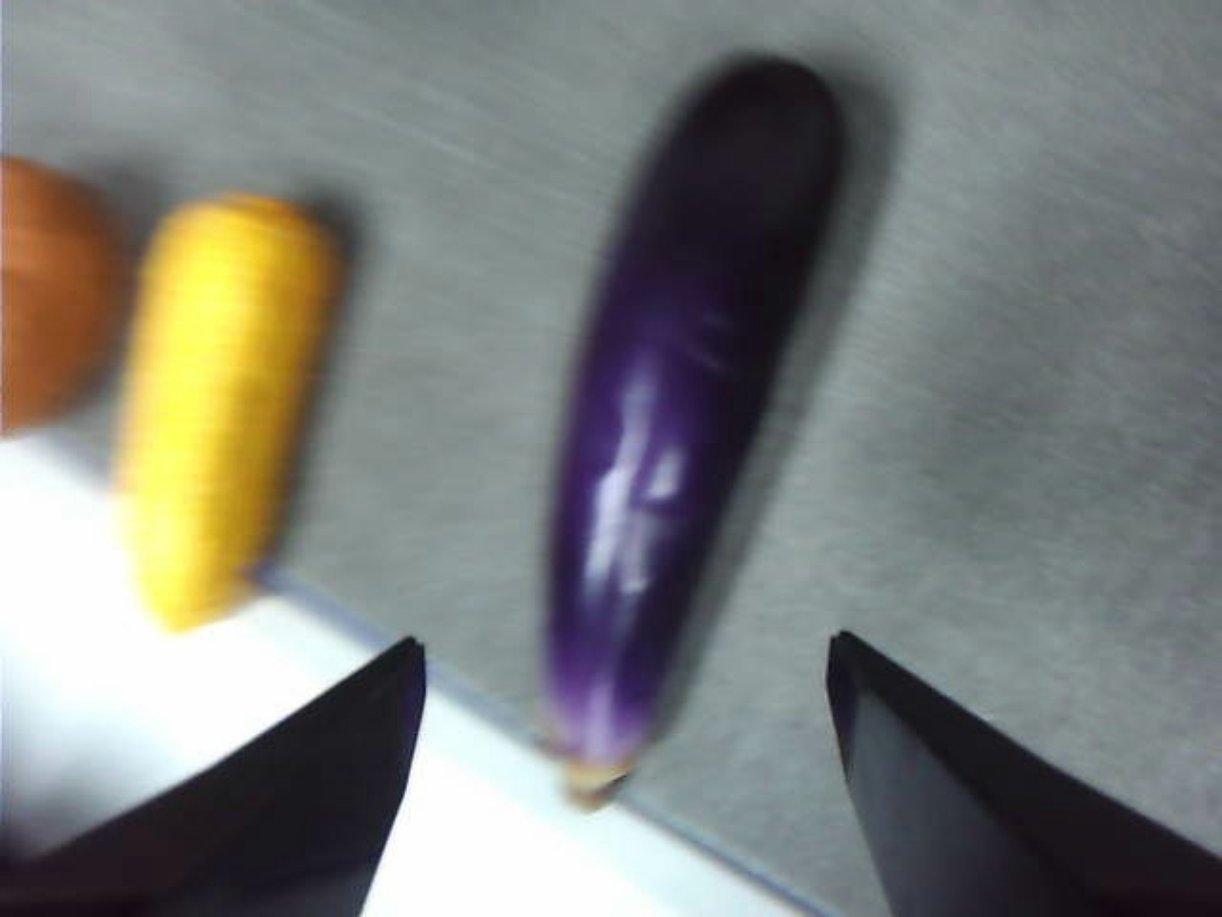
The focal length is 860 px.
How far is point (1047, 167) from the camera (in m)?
0.212
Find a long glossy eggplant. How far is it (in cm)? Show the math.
Pixel: (678, 411)
Opposite edges: (553, 725), (781, 60)
Size in the image = √((781 − 553)² + (725 − 60)²) = 703 px
Real size ≈ 17.3 cm
Depth = focal length × real size / size in the image = 860 × 17.3 / 703 = 21.2 cm
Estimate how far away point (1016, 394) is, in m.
0.214
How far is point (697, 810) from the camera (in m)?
0.240
